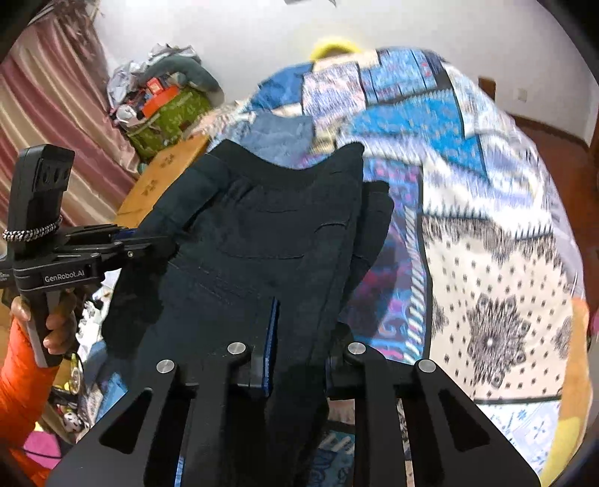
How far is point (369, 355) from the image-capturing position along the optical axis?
0.07 m

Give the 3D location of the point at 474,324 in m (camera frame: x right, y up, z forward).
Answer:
(0.196, -0.081, 0.182)

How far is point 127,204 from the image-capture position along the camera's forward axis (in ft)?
2.36

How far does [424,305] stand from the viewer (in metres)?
0.17

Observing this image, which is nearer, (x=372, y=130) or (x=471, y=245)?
(x=471, y=245)

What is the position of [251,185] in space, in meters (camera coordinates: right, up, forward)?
(-0.035, 0.054, 0.193)

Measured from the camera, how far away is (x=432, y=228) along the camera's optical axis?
24.5 centimetres

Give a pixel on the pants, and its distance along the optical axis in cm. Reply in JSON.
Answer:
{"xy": [255, 232], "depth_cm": 17.6}

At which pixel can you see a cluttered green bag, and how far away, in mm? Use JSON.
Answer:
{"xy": [165, 116], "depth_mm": 1171}

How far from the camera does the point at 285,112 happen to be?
0.55 meters

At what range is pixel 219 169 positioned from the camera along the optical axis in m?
0.19

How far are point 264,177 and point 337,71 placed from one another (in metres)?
0.57

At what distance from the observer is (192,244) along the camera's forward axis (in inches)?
7.13

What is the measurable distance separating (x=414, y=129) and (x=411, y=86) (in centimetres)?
26.3

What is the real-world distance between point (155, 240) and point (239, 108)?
71.9 centimetres

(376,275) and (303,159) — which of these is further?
(303,159)

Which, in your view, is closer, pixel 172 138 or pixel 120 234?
pixel 120 234

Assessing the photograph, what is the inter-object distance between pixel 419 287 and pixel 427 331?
4.2 centimetres

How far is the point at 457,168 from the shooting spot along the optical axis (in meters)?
0.26
